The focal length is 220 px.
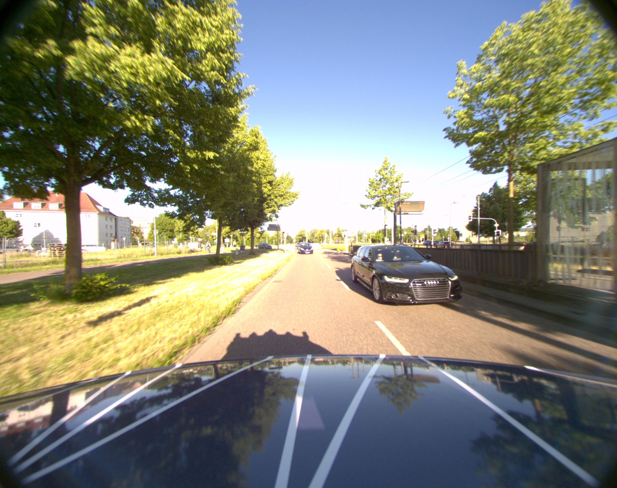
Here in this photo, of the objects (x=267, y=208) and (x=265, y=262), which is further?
(x=267, y=208)

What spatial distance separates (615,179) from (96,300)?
11.7 meters

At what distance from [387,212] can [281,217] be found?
14.4 m

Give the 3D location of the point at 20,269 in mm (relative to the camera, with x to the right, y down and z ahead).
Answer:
(-17332, 1366, 12994)

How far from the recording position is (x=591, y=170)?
15.0 ft

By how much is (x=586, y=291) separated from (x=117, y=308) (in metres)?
11.3

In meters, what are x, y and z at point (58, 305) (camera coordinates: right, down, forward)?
(-6.56, 1.53, 5.65)

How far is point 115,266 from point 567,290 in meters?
22.6

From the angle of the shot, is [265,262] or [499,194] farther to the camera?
[499,194]

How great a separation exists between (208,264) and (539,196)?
16981mm

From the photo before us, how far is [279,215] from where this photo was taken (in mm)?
27368

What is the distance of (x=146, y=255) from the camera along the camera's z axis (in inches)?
909

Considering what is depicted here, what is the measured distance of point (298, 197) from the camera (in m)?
25.2

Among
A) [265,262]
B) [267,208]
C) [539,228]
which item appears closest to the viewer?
[539,228]

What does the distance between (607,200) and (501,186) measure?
195ft

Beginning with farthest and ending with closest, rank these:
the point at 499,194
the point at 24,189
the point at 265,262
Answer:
the point at 499,194 → the point at 265,262 → the point at 24,189

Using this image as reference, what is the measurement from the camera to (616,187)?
3.46 meters

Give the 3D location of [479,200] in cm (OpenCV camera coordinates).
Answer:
(3336, -907, 4255)

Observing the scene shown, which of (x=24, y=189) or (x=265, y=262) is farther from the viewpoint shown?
(x=265, y=262)

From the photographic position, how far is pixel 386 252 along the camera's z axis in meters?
8.01

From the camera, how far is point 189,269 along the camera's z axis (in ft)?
44.3

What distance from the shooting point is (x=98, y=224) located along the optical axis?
67.9 m

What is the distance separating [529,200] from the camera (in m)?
15.9
